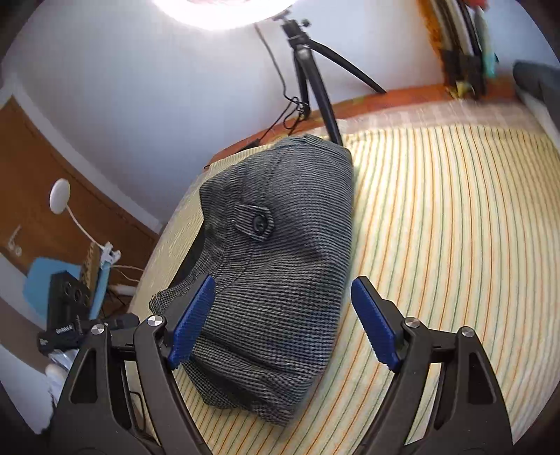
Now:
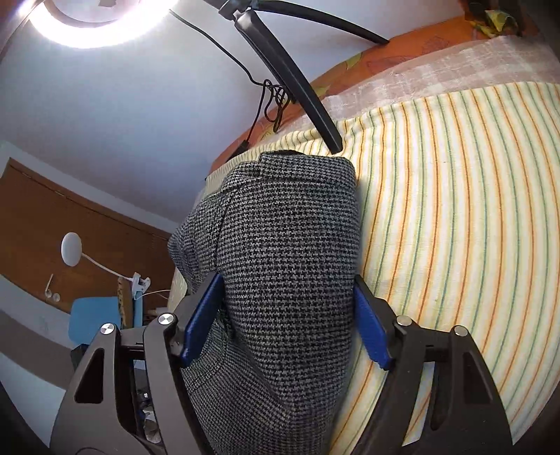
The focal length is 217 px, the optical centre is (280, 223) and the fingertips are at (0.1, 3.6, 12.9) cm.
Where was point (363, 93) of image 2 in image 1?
[361, 122]
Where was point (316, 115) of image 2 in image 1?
[331, 125]
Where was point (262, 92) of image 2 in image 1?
[287, 105]
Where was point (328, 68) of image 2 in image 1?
[338, 101]
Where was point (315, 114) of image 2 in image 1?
[330, 124]
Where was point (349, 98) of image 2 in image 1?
[351, 123]
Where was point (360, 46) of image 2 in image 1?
[365, 91]
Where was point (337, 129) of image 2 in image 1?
[341, 139]
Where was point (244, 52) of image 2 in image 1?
[287, 73]
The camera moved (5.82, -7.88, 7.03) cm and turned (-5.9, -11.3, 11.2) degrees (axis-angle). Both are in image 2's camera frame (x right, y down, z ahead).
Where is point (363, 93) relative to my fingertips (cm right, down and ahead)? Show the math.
Same point in image 1: (361, 122)
Lens distortion: too large to triangulate
Estimated depth ≈ 15.1 cm
Right of the camera ≈ 7.1 cm
Down from the camera ≈ -11.0 cm
Offset = (right, down, depth) - fingertips = (7.1, -11.0, 15.1) - (0.1, 3.6, 12.9) = (7.0, -14.6, 2.2) cm
If I closed now, would that point be between the fingertips? no
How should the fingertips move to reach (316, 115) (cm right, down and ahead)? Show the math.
Same point in image 1: (331, 125)
Lens distortion: significant, but it mostly cancels in the depth
Corrected for the turn = (331, 125) rotated by (5.9, 11.3, -11.2) degrees = (358, 76)
Shift in x = 358 - 316 = 42 px
Pixels from centre = 358 - 280 = 78 px
Depth = (focal length * move right - pixels from centre * move ahead) / shift = (217 * 5.82 - 78 * 7.03) / 42 = (1262.94 - 548.34) / 42 = 714.6 / 42 = 17.0 cm
Right of the camera ≈ 3.2 cm
Down from the camera ≈ -9.4 cm
Offset = (right, down, depth) - fingertips = (3.2, -9.4, 17.0) - (0.1, 3.6, 12.9) = (3.1, -13.0, 4.1) cm
If I closed now, would that point be between the fingertips? no
